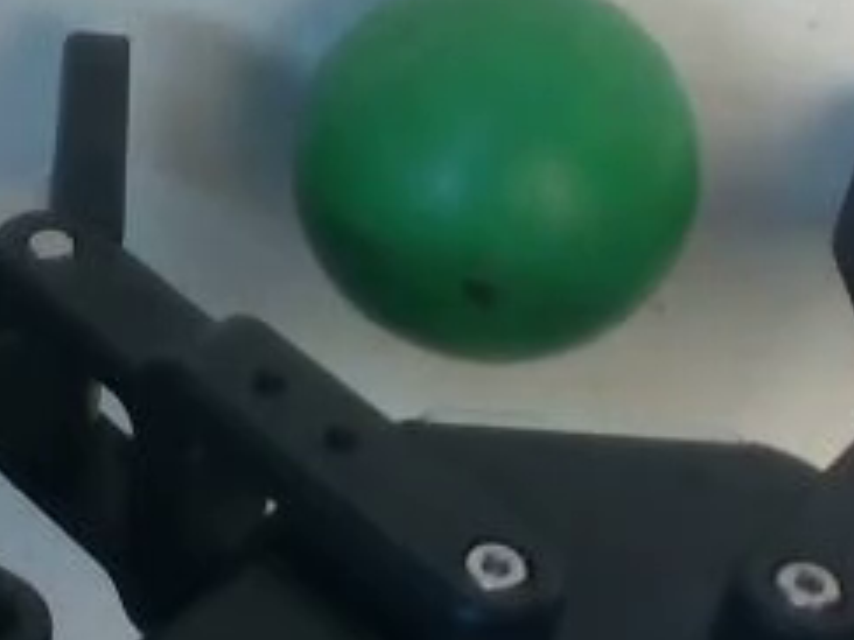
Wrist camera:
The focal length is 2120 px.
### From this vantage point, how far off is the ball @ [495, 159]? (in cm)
The camera sees the ball @ [495, 159] at a depth of 21.4 centimeters.

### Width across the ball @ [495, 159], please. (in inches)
To grasp the ball @ [495, 159], the gripper must open about 1.7 inches.

